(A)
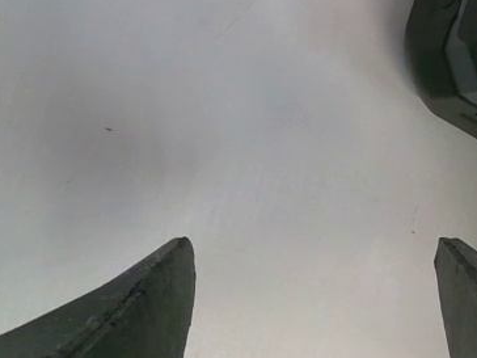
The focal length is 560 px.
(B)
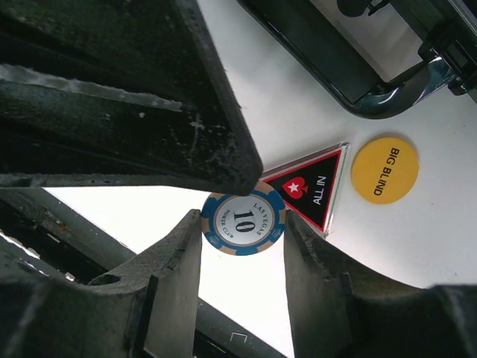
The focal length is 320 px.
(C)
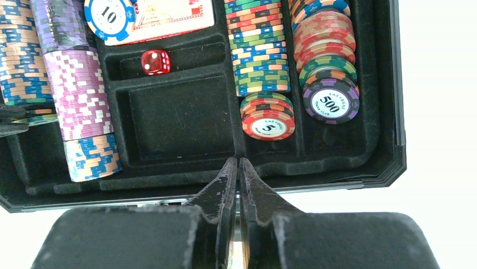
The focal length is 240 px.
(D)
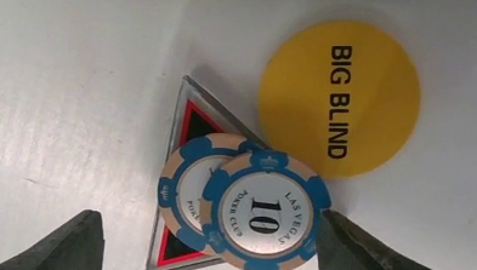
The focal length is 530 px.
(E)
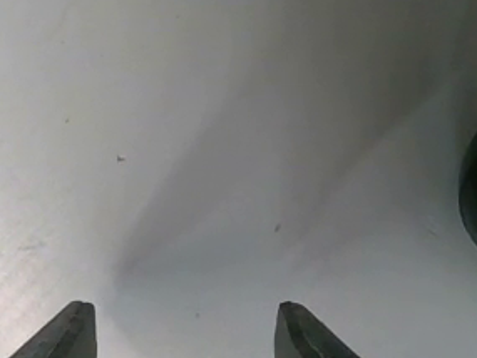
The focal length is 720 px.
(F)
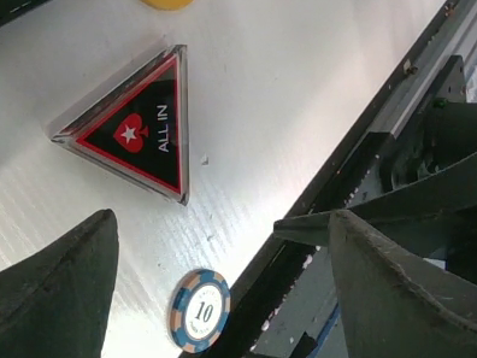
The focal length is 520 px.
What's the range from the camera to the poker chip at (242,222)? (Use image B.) 14.7 centimeters
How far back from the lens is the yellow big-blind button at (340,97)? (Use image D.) 15.8 centimeters
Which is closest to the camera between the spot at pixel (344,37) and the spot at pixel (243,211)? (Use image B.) The spot at pixel (243,211)
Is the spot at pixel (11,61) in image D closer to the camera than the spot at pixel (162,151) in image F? Yes
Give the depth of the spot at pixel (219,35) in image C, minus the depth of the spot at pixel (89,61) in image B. 11.3 centimeters
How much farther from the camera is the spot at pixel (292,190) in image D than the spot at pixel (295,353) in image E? 3.2 centimeters
